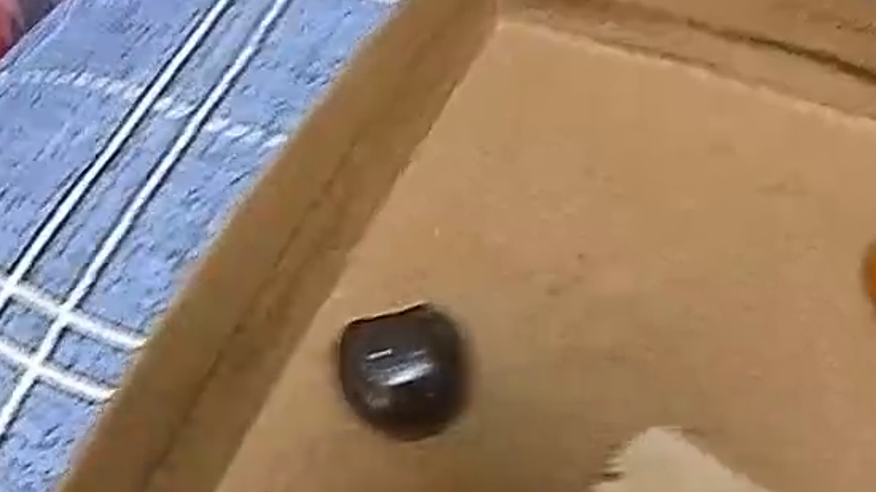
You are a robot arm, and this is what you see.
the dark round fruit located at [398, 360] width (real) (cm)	2.4
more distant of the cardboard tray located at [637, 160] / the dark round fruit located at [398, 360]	cardboard tray
